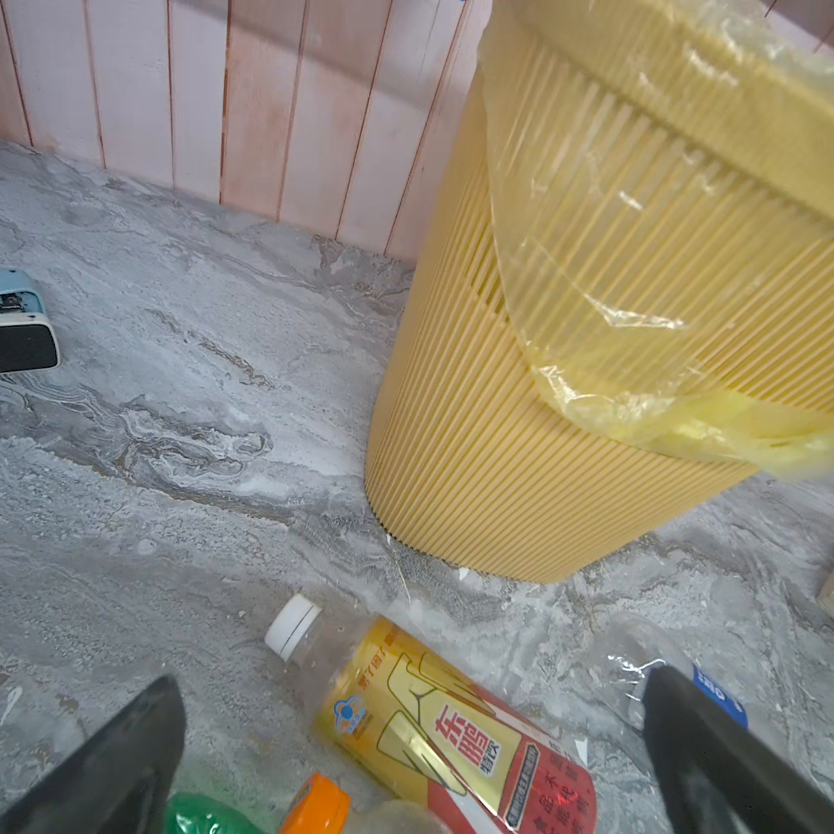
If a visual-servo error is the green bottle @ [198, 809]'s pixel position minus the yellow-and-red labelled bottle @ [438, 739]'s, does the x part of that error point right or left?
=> left
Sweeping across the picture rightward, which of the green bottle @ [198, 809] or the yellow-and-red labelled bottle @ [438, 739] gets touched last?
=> the yellow-and-red labelled bottle
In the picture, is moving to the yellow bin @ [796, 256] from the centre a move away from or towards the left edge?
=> away from
